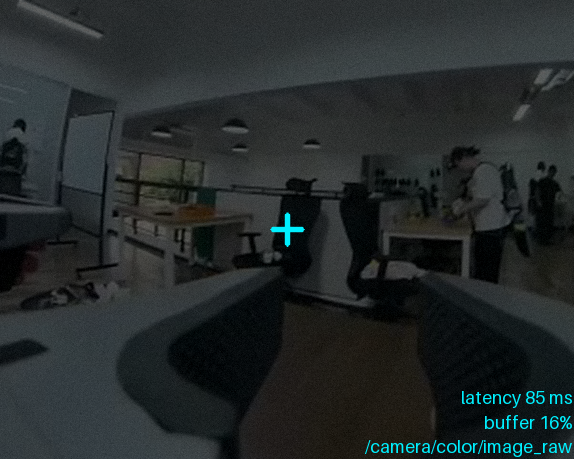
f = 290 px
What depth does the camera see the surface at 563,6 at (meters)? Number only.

1.17

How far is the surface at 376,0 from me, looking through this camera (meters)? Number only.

2.12

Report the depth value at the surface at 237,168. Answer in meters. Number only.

6.37

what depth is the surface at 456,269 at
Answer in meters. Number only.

3.49

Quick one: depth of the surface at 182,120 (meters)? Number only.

5.67

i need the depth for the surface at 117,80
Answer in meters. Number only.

4.53

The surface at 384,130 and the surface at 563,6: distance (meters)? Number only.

3.80

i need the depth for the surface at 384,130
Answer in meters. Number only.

4.94

